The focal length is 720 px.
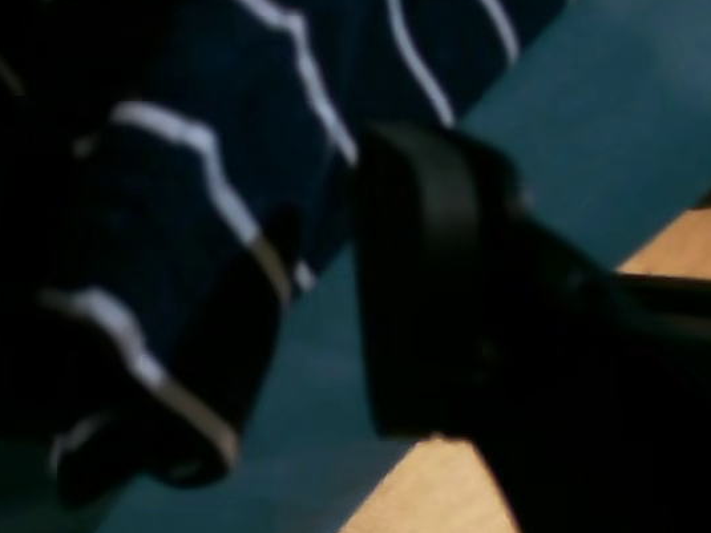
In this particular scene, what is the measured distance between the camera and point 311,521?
19.0cm

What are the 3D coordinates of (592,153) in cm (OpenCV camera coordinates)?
(6.7, -3.3, 22.2)

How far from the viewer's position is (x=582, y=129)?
0.220 metres

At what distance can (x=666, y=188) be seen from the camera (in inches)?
9.33

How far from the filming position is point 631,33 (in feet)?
0.745

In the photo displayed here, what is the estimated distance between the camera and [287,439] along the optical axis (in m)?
0.182

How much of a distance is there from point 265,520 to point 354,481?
0.086 ft

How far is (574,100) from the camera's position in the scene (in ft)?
0.715

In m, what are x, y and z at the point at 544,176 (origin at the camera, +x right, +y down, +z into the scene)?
(0.052, -0.026, 0.214)

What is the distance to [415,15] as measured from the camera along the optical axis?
0.561 ft

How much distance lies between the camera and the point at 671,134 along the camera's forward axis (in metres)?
0.237

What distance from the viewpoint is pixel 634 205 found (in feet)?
0.759

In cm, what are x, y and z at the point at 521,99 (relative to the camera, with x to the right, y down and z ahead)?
(4.5, -4.7, 20.9)
